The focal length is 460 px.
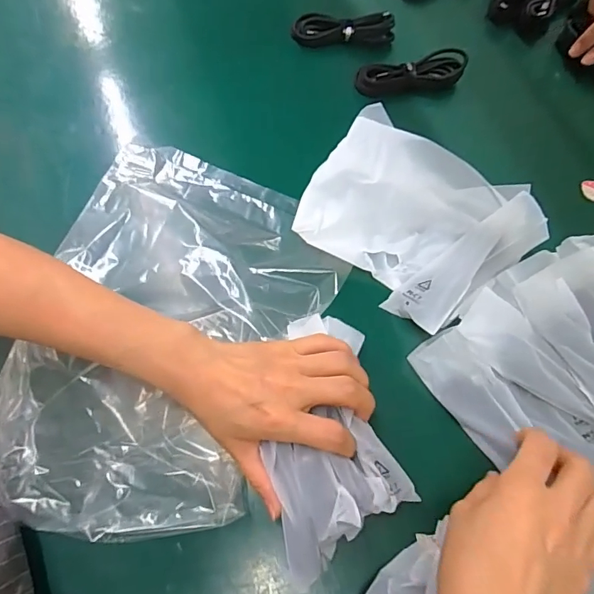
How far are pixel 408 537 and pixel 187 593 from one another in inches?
6.27

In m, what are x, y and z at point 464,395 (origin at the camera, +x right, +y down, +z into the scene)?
(0.128, 0.076, 0.352)

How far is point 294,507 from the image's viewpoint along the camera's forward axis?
30.5 cm

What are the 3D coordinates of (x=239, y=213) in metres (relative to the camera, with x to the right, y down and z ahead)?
(-0.054, -0.079, 0.431)

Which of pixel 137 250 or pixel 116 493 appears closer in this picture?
pixel 116 493

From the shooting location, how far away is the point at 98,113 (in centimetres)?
47.4

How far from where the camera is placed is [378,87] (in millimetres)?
488

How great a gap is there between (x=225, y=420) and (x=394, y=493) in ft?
0.41

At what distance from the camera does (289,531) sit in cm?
30.4

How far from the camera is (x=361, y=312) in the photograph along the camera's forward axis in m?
0.40

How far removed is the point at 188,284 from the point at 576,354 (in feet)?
0.98

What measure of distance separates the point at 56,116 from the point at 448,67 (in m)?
0.41

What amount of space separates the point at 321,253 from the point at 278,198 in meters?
0.08

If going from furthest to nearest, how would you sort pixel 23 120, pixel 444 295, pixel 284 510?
pixel 23 120
pixel 444 295
pixel 284 510

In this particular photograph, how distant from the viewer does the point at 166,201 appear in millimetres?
422

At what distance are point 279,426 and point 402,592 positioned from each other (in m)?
0.14

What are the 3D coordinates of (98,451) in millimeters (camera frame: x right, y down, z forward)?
(-135, 106, 313)

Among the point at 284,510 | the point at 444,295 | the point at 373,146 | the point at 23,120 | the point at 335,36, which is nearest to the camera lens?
the point at 284,510

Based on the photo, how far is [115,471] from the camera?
0.31m

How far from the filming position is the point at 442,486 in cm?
34.5

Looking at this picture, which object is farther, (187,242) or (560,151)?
(560,151)

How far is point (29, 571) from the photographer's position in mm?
291

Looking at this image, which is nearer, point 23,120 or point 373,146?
point 373,146
